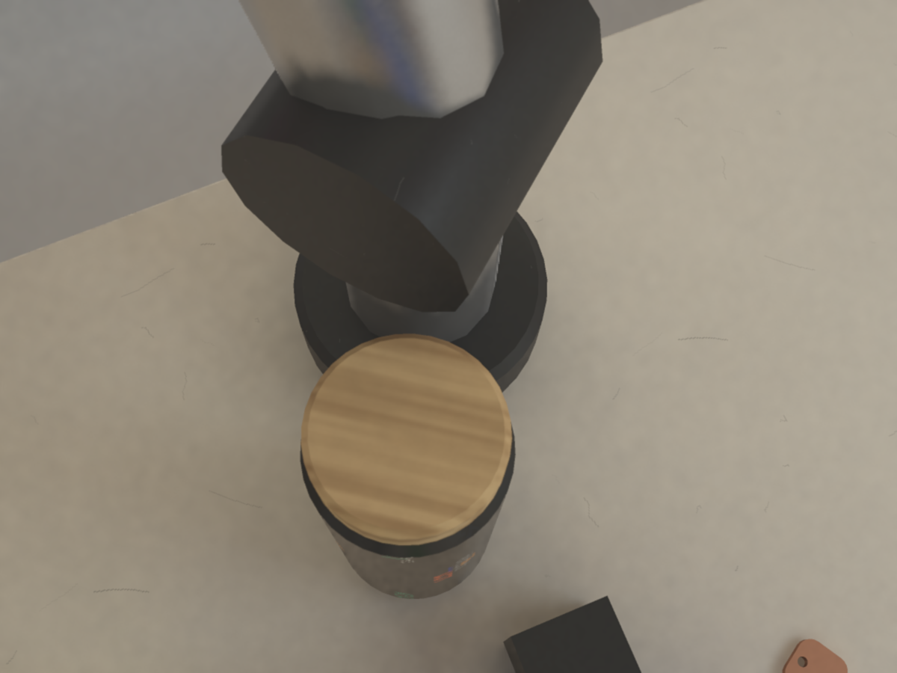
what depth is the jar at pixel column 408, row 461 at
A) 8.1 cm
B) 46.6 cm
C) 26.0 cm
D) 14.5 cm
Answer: C) 26.0 cm
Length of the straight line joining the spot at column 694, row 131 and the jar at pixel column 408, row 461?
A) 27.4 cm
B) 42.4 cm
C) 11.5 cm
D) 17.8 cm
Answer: A) 27.4 cm
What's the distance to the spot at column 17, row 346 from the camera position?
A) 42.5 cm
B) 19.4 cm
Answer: A) 42.5 cm
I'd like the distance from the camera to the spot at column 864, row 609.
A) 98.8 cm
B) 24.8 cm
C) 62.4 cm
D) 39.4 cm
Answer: D) 39.4 cm
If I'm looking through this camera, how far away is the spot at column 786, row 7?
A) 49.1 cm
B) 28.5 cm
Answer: A) 49.1 cm
